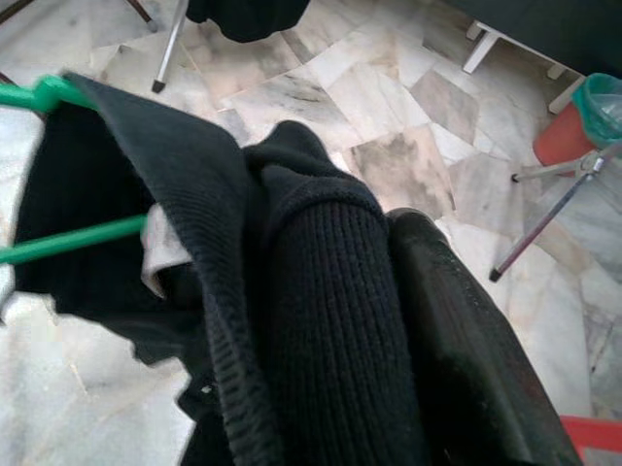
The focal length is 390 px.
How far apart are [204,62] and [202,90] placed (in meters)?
0.12

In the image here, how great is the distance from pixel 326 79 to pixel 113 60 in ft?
2.12

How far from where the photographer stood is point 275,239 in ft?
0.22

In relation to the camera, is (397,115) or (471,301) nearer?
(471,301)

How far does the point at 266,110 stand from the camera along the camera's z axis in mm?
1183

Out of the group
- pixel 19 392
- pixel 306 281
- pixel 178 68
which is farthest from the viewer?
pixel 178 68

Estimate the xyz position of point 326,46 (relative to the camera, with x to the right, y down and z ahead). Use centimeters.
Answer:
(5.2, -65.9, 141.0)

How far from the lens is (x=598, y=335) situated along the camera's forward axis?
1144 mm

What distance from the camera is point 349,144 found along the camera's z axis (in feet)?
3.97

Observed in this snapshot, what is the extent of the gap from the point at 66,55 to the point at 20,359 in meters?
0.80

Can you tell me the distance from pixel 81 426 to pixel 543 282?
1.23 meters

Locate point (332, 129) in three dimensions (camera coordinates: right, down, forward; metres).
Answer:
(0.066, -0.310, 1.221)

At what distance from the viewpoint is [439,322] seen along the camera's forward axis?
0.06 meters

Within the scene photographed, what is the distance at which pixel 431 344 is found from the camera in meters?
0.06

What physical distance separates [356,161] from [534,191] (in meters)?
0.65

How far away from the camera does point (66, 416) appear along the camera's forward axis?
737 millimetres

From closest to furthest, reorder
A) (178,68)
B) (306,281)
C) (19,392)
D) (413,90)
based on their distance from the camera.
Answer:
(306,281), (19,392), (178,68), (413,90)

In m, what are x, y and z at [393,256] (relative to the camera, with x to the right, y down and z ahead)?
(0.015, 0.005, 0.074)

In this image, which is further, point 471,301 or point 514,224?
point 514,224

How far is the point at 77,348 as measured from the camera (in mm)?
786

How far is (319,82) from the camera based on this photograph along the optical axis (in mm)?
1306

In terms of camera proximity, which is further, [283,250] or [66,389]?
[66,389]

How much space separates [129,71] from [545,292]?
1362 mm
